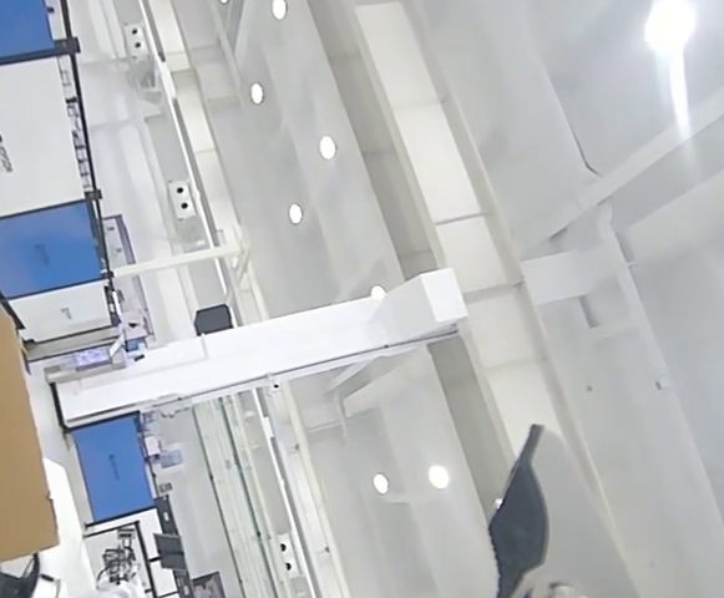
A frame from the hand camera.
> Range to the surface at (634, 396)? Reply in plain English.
I'd estimate 514 centimetres.
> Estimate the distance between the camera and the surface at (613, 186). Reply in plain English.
496 centimetres or so.
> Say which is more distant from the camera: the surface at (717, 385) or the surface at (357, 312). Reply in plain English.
It would be the surface at (357, 312).
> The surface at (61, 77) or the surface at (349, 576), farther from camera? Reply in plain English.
The surface at (349, 576), by depth.
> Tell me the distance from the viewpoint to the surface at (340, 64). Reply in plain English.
About 647 centimetres from the camera.
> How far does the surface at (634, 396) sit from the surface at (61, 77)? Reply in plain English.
roughly 464 centimetres
